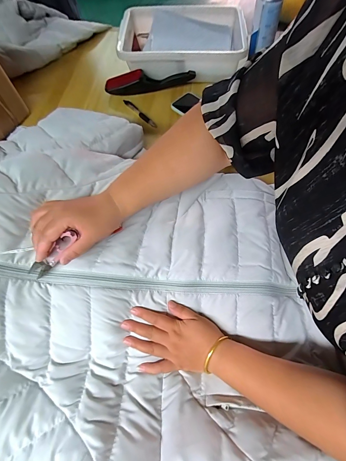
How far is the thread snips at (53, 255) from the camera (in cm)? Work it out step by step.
Edge pixels: (32, 275), (77, 231)
Real size ≈ 8.8 cm
Apparent size = √((77 − 32)² + (275 − 231)²) = 63 px
Focal length ≈ 250 px
Distance from the camera = focal length × real size / apparent size = 250 × 8.8 / 63 = 34.9 cm
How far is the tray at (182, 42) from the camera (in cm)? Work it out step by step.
Edge pixels: (117, 43), (248, 43)
Real size ≈ 36.9 cm
Apparent size = 248 − 117 = 131 px
Distance from the camera = focal length × real size / apparent size = 250 × 36.9 / 131 = 70.4 cm
